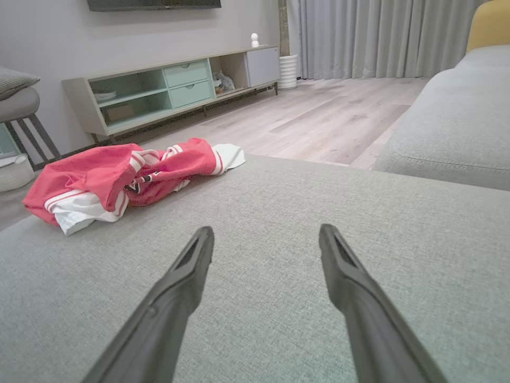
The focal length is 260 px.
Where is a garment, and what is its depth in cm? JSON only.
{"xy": [115, 177], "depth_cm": 28.1}
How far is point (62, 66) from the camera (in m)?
1.664
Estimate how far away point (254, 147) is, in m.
1.589
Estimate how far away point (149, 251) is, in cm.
26.0
